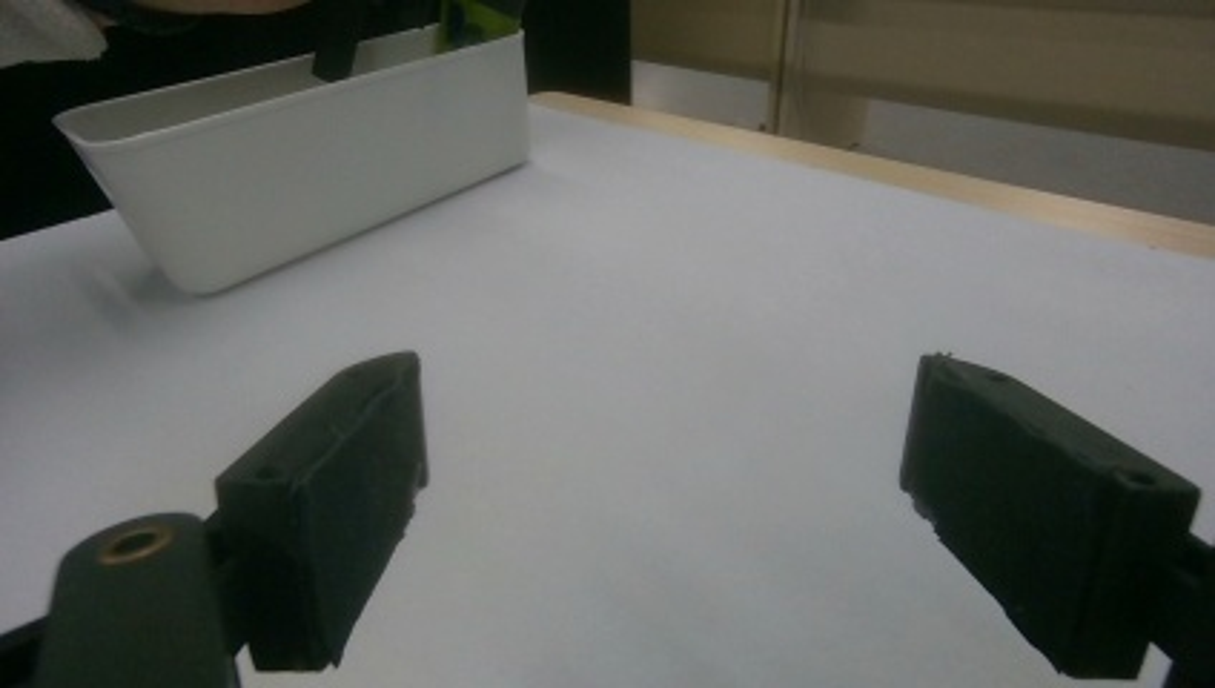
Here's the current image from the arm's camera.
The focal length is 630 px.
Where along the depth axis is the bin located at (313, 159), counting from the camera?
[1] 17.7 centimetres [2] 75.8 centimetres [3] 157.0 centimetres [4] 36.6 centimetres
4
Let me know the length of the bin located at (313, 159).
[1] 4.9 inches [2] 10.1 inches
2
